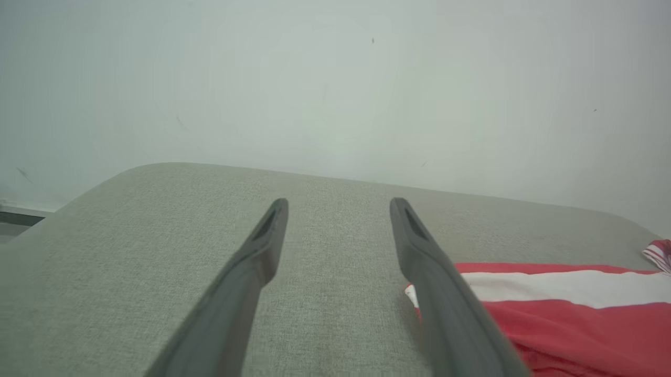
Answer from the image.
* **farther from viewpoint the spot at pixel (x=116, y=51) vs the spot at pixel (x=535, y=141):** The spot at pixel (x=535, y=141)
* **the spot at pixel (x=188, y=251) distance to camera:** 25.3 centimeters
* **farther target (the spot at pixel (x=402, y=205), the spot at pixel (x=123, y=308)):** The spot at pixel (x=123, y=308)
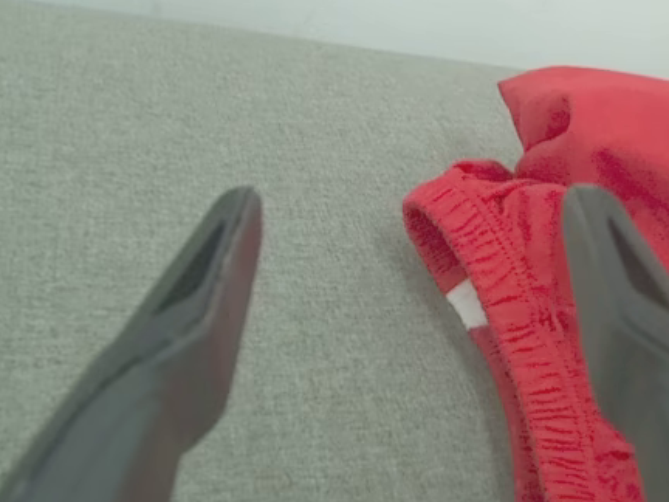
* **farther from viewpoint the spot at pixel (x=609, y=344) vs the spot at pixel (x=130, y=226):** The spot at pixel (x=130, y=226)
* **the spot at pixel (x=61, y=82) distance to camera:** 29.9 centimeters
